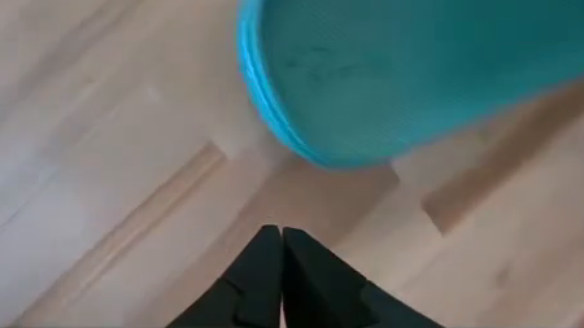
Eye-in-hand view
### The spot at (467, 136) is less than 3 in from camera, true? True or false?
false

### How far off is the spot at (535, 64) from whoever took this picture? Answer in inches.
7.0 in

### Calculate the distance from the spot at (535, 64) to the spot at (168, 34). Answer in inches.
5.7 in

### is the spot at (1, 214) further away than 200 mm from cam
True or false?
false

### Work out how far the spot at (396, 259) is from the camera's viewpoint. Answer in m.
0.185 m

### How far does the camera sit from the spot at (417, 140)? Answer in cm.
17.0 cm

